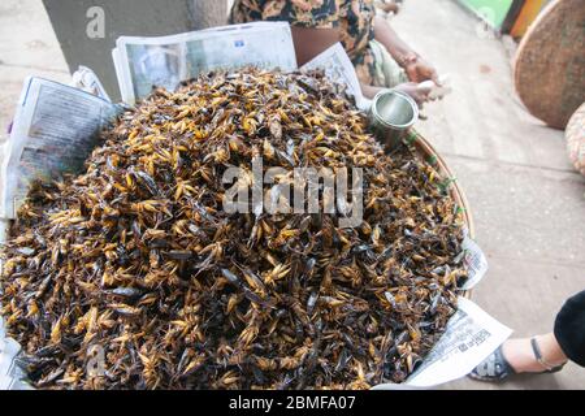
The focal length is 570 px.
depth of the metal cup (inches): 36.2
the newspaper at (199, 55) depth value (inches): 35.6
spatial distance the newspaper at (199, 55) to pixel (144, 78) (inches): 3.7
